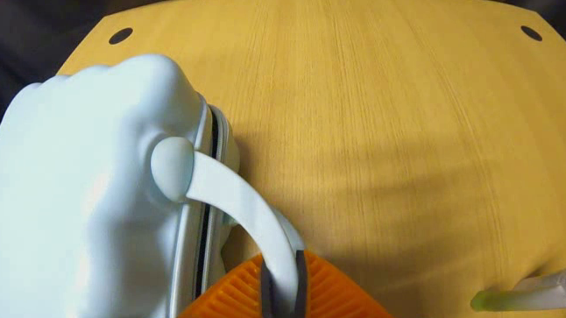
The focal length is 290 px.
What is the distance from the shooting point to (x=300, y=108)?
293 mm

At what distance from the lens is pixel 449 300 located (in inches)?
7.31

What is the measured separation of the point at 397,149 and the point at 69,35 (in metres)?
0.735

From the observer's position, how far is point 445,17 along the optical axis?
0.353m

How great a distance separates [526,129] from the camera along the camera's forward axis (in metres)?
0.247

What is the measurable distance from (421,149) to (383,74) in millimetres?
117

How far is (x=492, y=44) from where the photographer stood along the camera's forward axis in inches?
12.52

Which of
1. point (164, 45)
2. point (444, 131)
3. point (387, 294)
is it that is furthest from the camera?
point (164, 45)

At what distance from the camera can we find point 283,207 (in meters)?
0.246

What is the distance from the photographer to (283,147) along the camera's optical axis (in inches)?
10.79

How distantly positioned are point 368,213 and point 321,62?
209 millimetres

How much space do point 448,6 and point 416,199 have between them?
16.33 inches

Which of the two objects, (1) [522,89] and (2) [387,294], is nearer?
(2) [387,294]

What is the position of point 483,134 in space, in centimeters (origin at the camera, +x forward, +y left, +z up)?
(25.3, -22.2, 2.7)

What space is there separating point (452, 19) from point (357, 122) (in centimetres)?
30.8

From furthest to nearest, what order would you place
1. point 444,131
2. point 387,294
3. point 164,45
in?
point 164,45 > point 444,131 > point 387,294

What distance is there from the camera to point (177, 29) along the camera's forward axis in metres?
0.394

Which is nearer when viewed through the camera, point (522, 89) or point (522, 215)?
point (522, 215)

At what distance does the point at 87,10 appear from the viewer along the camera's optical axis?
1.345ft

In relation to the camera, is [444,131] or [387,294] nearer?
[387,294]

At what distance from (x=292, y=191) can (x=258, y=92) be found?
0.137 m

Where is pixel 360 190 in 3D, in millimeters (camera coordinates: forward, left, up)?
(246, -70, -33)

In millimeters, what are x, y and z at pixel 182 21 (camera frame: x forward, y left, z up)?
(404, 174, 264)
